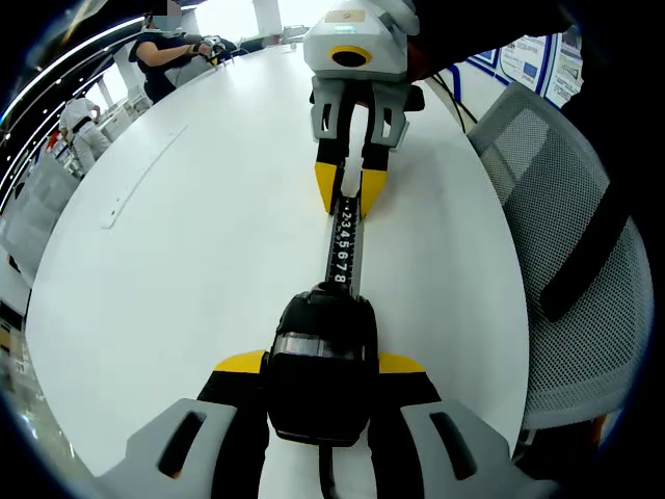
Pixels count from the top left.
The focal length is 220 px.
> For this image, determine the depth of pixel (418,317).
16.4 cm
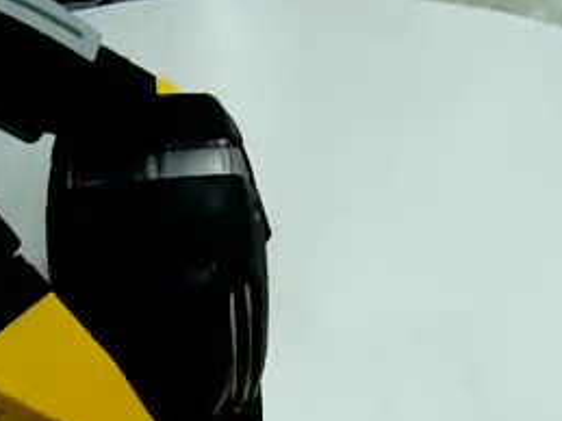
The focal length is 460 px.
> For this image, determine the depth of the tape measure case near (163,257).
7.5 cm
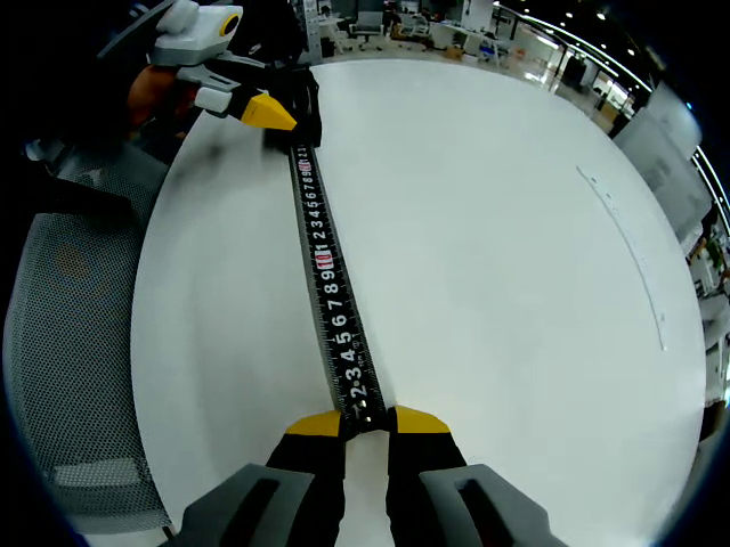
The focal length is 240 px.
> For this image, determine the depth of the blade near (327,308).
12.4 cm
